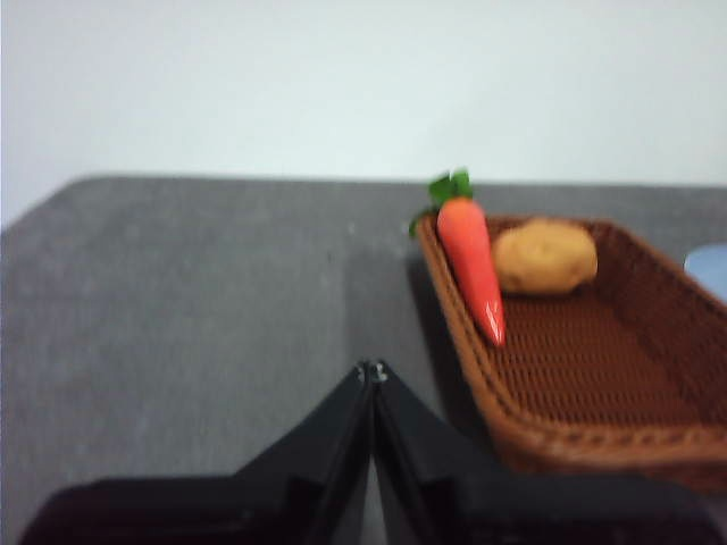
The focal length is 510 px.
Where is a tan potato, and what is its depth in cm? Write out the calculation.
Position in the image: (543, 256)
Edge pixels: (493, 257), (595, 257)
Apparent size = 595 - 493 = 102 px
Physical size ≈ 8.3 cm
Depth = focal length · physical size / apparent size = 510 · 8.3 / 102 = 41.5 cm
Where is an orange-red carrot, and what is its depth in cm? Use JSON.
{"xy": [460, 221], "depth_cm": 42.9}
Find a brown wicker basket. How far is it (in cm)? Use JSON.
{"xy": [607, 380], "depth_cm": 34.8}
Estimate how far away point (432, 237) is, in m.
0.429
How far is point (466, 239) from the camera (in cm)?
41.4
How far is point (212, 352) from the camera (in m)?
0.361
